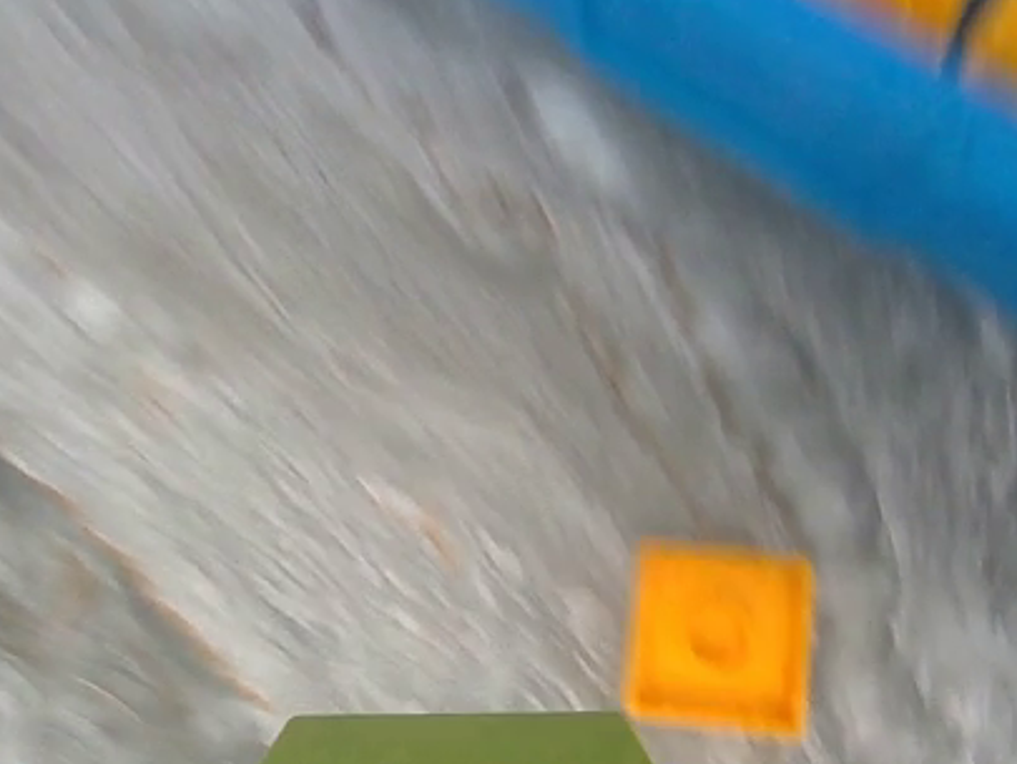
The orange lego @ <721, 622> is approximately 3 centimeters in width.
